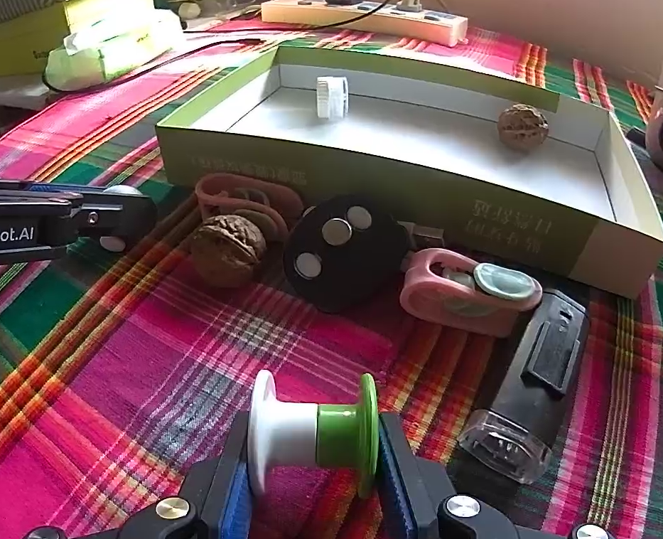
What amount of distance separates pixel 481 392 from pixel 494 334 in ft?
0.084

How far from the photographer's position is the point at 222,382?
0.138 meters

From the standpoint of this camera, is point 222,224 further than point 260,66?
No

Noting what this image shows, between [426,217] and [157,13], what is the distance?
0.416 metres

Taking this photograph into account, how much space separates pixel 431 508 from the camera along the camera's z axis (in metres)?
0.073

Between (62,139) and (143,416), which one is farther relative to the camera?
(62,139)

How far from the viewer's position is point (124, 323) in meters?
0.156

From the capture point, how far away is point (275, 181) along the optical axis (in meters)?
0.193

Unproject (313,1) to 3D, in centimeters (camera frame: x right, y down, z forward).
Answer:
(-1.9, -35.3, 49.6)

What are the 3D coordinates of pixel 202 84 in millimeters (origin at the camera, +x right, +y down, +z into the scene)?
(-104, -156, 332)

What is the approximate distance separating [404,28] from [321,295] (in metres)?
0.405

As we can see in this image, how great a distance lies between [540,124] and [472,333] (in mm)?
154

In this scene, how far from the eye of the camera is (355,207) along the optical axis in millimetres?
166

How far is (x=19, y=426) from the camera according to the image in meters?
0.121

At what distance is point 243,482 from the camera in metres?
0.085

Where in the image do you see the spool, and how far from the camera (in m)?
(312, 435), 0.100 m

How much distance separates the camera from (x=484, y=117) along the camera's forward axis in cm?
27.5

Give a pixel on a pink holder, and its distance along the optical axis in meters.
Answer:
(465, 289), 0.142 meters

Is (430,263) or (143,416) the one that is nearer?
(143,416)
